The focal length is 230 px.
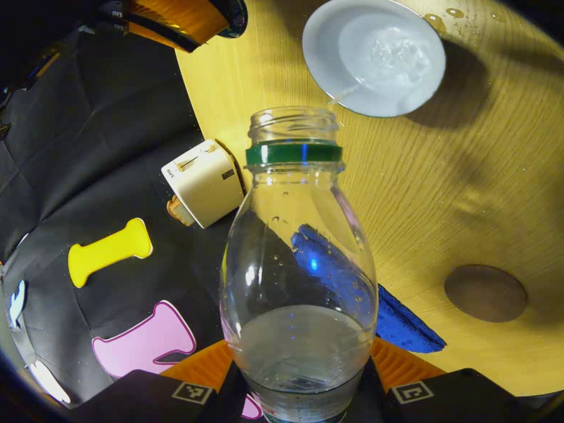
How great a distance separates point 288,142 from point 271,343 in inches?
3.06

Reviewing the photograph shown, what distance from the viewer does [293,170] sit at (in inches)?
2.87

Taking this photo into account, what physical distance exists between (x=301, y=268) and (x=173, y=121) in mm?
650

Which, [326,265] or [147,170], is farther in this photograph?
[147,170]

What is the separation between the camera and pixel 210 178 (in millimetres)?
361

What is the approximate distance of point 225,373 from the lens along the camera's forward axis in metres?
0.07

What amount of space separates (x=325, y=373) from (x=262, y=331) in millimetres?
33

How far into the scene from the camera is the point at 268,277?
0.07 meters

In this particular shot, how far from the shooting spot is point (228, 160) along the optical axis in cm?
36.7

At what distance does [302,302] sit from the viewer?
0.07 metres

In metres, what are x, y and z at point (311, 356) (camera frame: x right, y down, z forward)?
(0.009, 0.058, 0.065)

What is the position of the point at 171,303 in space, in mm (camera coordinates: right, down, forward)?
(-188, 170, 320)

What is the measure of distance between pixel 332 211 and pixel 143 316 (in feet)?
1.32

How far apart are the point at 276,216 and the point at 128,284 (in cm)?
43.3

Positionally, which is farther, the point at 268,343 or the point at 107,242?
the point at 107,242

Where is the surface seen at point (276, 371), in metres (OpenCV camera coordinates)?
(-0.003, 0.068, 0.066)

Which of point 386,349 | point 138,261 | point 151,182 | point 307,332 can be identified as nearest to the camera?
point 307,332

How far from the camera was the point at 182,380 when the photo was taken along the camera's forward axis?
6.3 centimetres

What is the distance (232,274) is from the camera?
0.243 ft

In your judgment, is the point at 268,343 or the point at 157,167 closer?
the point at 268,343

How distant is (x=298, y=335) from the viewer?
0.213 feet

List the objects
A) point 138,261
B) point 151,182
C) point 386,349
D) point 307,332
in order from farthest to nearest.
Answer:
point 151,182 > point 138,261 > point 386,349 > point 307,332
